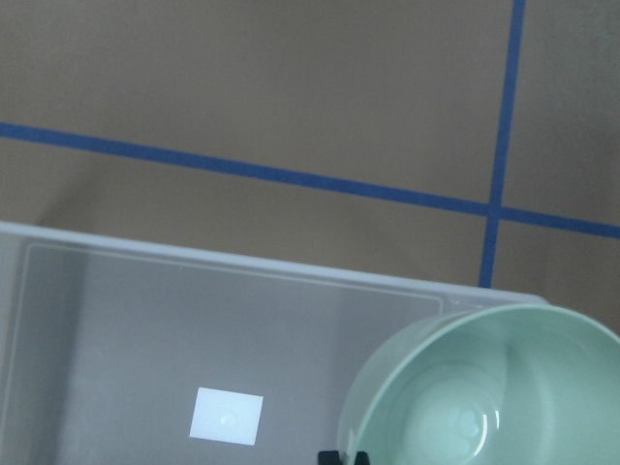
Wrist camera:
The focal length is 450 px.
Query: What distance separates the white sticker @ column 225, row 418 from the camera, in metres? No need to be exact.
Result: The depth is 0.31 metres.
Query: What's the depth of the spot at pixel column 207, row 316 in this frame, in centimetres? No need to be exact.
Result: Estimated at 31 centimetres.
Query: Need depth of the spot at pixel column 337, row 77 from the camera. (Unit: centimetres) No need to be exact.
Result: Maybe 33 centimetres.
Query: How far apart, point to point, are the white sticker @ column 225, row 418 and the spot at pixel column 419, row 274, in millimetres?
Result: It comes to 173 millimetres.
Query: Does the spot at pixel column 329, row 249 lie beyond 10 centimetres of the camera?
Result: yes
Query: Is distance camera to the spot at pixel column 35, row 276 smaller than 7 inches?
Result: no
